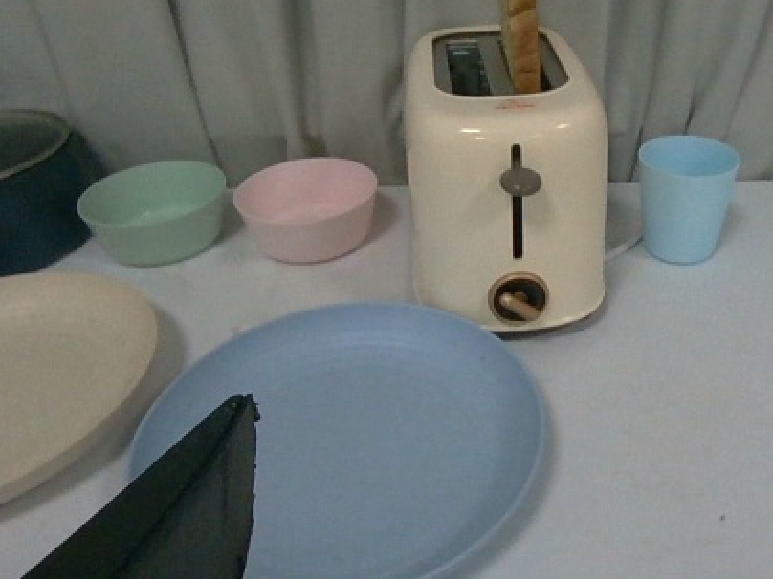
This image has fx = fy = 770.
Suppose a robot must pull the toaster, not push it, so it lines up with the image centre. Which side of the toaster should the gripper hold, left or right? left
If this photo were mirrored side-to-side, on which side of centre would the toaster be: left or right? left
